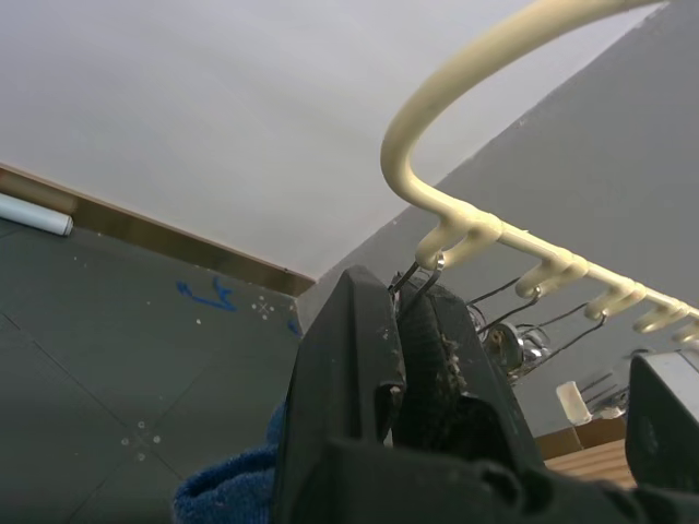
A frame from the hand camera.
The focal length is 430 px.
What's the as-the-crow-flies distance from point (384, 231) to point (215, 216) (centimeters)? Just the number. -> 37.8
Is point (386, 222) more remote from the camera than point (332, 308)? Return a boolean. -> true
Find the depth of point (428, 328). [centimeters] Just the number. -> 7.3
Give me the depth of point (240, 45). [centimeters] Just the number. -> 59.3
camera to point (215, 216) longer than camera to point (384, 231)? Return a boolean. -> false
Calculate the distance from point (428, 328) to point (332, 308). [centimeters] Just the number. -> 1.8
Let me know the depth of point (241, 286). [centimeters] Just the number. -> 98.3
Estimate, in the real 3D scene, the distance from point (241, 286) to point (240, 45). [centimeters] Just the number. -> 53.9
